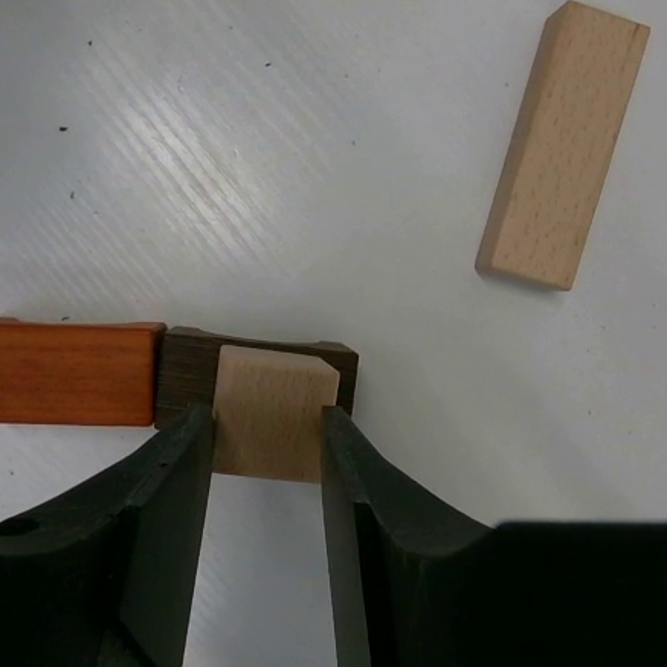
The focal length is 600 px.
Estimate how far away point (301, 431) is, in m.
0.151
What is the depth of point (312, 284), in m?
0.207
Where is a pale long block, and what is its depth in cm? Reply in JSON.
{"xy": [591, 49], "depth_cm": 19.1}
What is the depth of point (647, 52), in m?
0.207
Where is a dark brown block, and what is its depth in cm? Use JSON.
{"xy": [191, 350], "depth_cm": 17.8}
